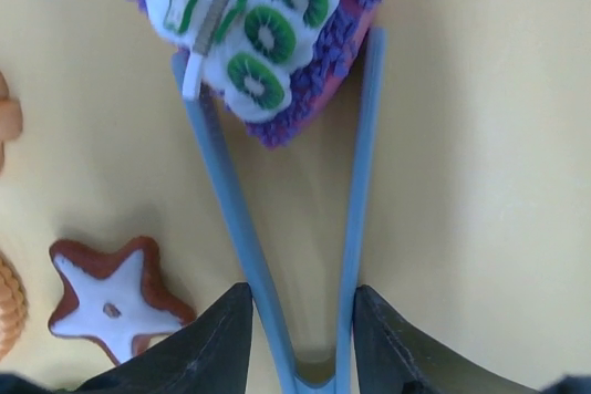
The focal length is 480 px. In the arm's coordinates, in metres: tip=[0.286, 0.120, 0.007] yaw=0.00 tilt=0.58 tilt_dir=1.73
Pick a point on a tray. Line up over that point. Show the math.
Tray: pixel (514, 248)
Spot straight below the gripper: (304, 292)
Error right in the image ~ 0.062 m
Error up in the image ~ 0.017 m
Image right, in the arm's axes = (cos(yaw), sin(yaw)) = (cos(0.00), sin(0.00)) = (1.000, 0.000)
Image up, in the arm's axes = (-sin(yaw), cos(yaw)) = (0.000, 1.000)
Move = error right * image right + error up * image up = 0.062 * (1.000, 0.000) + 0.017 * (0.000, 1.000) = (0.062, 0.017) m
Target = tip + move = (0.286, 0.120) + (0.062, 0.017) = (0.348, 0.137) m
Length of the move = sqrt(0.062**2 + 0.017**2) = 0.064 m
Lined up already (within 0.02 m)? 0.064 >= 0.02, so no
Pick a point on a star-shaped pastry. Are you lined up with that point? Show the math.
Star-shaped pastry: pixel (120, 309)
Spot straight below the gripper: (304, 292)
Error right in the image ~ -0.057 m
Error up in the image ~ -0.003 m
Image right, in the arm's axes = (cos(yaw), sin(yaw)) = (cos(0.00), sin(0.00)) = (1.000, 0.000)
Image up, in the arm's axes = (-sin(yaw), cos(yaw)) = (0.000, 1.000)
Move = error right * image right + error up * image up = -0.057 * (1.000, 0.000) + (-0.003) * (0.000, 1.000) = (-0.057, -0.003) m
Target = tip + move = (0.286, 0.120) + (-0.057, -0.003) = (0.229, 0.117) m
Length of the move = sqrt((-0.057)**2 + (-0.003)**2) = 0.057 m
Lined up (within 0.02 m)? 0.057 >= 0.02, so no
